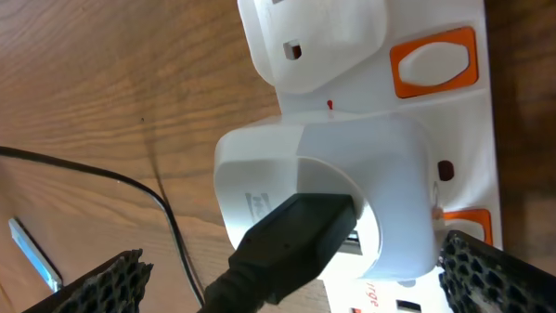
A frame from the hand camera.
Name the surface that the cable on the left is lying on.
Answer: A brown wood-grain surface
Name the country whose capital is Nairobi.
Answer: Kenya
the surface at 399,105 or the surface at 394,144 nearer to camera
Answer: the surface at 394,144
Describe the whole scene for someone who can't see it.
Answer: A white strip with orange-framed parts lies on a brown wood-grain surface, with chunky white blocks attached to it. A black connector is held up close to the nearer block, and dark textured gripper tips show at the lower edges. A thin black cable curves across the surface on the left, near a small pale blue object.
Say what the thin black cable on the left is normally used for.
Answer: Carrying power or data
I need to know which of the chunky white plug-in adapter @ 302,175 and the point @ 283,244 is farther from the camera.
Answer: the chunky white plug-in adapter
